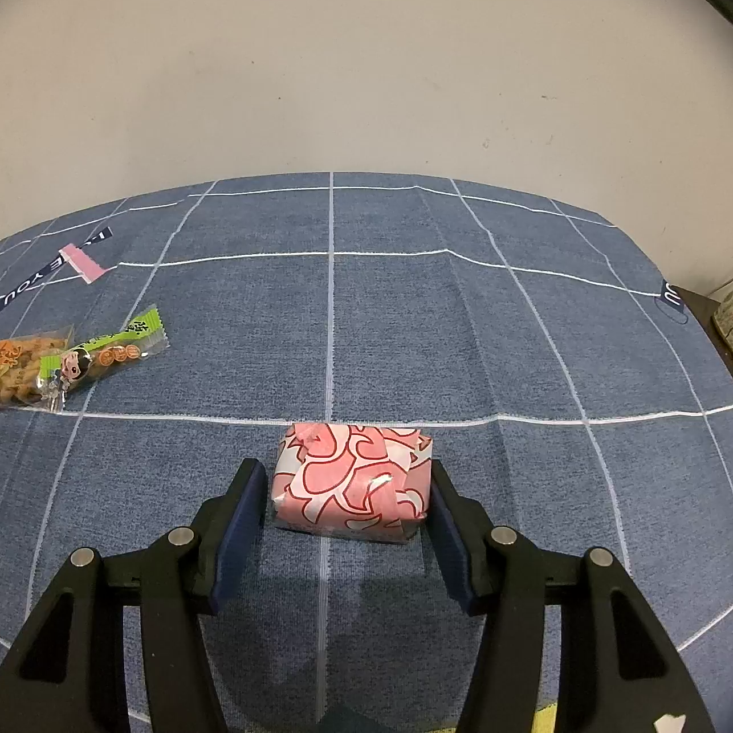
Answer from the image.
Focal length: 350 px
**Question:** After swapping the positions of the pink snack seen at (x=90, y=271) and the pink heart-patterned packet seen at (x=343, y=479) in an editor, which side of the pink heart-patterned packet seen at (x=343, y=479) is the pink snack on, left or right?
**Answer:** right

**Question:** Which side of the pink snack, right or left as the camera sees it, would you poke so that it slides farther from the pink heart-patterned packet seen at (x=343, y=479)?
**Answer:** right

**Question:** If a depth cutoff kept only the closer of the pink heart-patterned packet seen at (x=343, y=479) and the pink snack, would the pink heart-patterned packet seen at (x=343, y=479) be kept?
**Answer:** yes

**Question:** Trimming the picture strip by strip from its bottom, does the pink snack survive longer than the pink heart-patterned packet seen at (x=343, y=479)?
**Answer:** yes

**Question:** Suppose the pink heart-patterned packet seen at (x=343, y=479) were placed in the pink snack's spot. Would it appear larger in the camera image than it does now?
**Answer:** no

